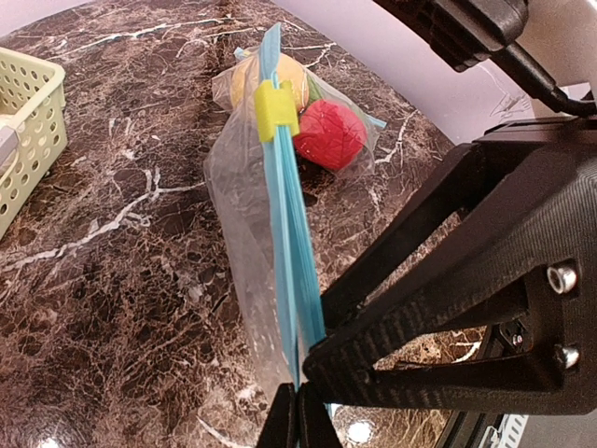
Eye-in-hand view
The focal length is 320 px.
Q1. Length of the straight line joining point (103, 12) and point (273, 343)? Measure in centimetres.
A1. 48.5

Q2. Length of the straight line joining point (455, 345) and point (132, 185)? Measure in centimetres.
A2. 33.4

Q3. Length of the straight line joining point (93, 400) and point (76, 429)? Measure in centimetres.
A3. 2.5

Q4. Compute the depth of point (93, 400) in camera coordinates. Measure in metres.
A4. 0.161

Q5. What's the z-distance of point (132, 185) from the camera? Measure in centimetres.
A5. 24.3

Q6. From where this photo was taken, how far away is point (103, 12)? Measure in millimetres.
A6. 336

